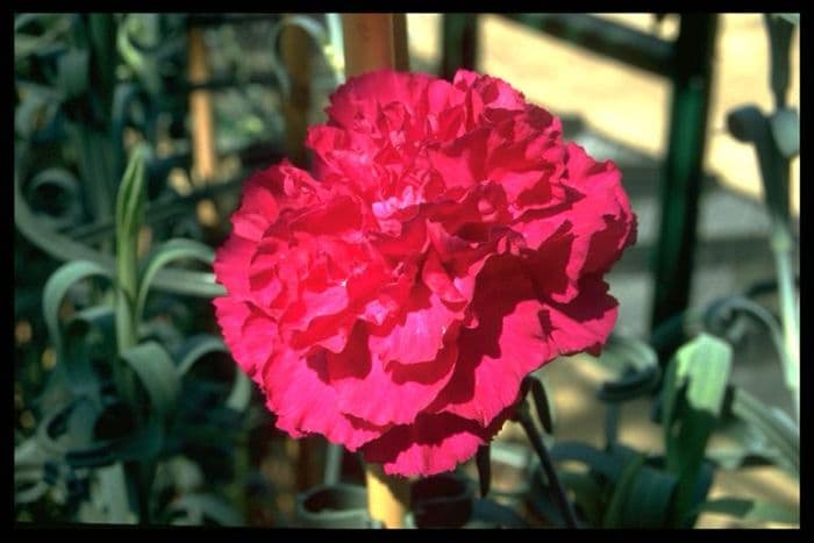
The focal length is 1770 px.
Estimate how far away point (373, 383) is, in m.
0.333
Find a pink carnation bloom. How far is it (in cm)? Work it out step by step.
Location: (420, 265)
Endpoints: (266, 398), (570, 143)
Size in pixels = sqrt((570 - 266)**2 + (398 - 143)**2) = 397 px
Physical size ~ 7.5 cm
Distance = focal length * physical size / size in pixels = 1770 * 7.5 / 397 = 33.4 cm
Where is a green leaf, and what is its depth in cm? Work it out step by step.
Location: (129, 247)
Endpoints: (122, 351), (136, 147)
Size in pixels = sqrt((136 - 122)**2 + (351 - 147)**2) = 204 px
Physical size ~ 4.8 cm
Distance = focal length * physical size / size in pixels = 1770 * 4.8 / 204 = 41.6 cm
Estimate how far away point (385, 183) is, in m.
0.338
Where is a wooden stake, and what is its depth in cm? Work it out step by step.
Location: (366, 58)
Endpoints: (370, 13), (387, 526)
Size in pixels = sqrt((387 - 370)**2 + (526 - 13)**2) = 513 px
Physical size ~ 11.0 cm
Distance = focal length * physical size / size in pixels = 1770 * 11.0 / 513 = 38.0 cm
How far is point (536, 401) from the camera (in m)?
0.370
